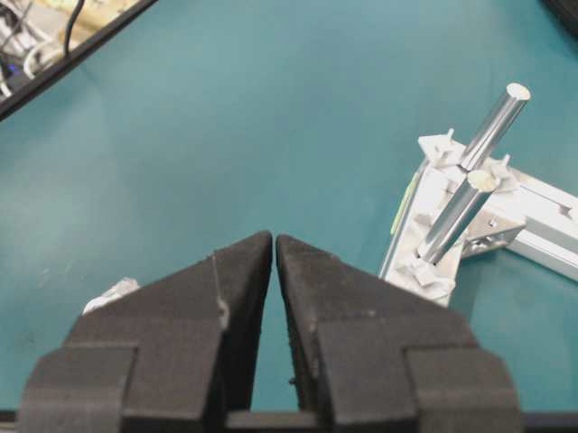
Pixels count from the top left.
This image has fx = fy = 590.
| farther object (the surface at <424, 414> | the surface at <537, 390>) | the surface at <537, 390> |
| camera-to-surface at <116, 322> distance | 3.2 inches |
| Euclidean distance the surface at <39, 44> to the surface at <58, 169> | 3.4 inches |
